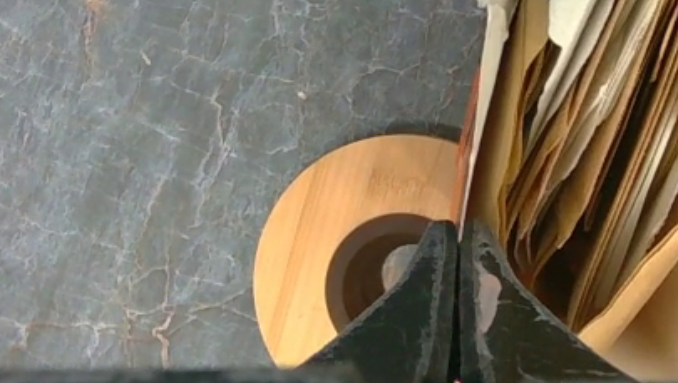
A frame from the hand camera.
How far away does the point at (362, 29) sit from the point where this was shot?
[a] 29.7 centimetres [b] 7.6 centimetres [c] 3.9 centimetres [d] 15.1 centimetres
a

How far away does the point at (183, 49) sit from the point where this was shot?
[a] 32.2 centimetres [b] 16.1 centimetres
a

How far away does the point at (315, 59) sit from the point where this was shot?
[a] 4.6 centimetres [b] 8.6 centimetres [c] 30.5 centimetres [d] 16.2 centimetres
c

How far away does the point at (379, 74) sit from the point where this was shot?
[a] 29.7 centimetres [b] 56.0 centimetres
a

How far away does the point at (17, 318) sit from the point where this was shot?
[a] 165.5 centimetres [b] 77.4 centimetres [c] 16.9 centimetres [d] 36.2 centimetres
d

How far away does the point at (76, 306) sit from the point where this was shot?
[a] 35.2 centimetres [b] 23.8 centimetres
a

